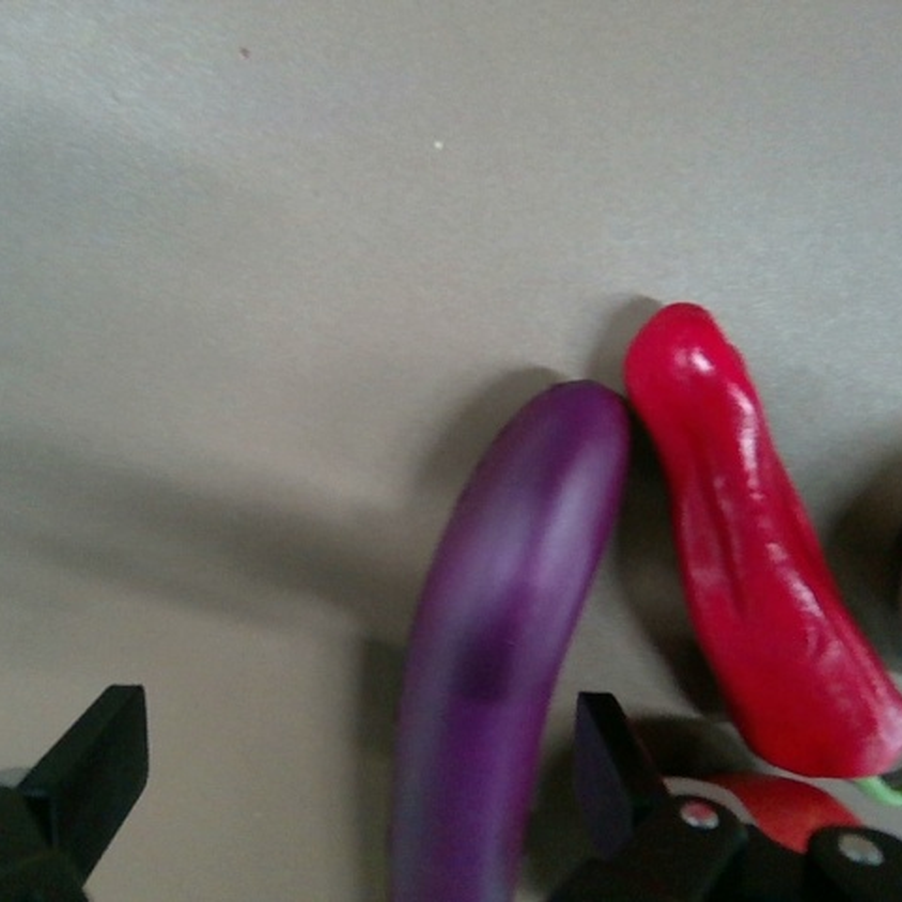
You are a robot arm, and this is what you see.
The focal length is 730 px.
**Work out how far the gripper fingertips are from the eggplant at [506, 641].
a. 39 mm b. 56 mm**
a

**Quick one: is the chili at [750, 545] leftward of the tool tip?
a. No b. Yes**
a

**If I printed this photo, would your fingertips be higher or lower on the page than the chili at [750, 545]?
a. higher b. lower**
b

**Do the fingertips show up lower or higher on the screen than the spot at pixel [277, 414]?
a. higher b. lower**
b

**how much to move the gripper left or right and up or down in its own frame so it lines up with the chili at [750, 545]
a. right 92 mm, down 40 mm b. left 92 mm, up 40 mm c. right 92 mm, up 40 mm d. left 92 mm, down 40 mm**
c

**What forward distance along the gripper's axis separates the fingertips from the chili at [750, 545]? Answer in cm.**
1.3 cm

